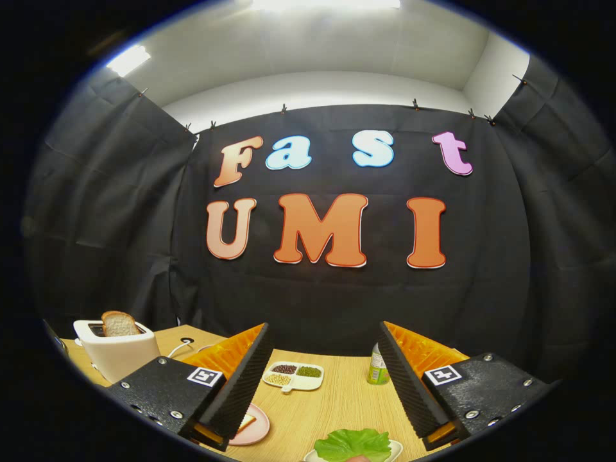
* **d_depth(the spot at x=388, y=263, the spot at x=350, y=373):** 27.8 centimetres
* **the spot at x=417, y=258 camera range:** 73.8 centimetres
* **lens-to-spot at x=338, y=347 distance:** 71.7 centimetres
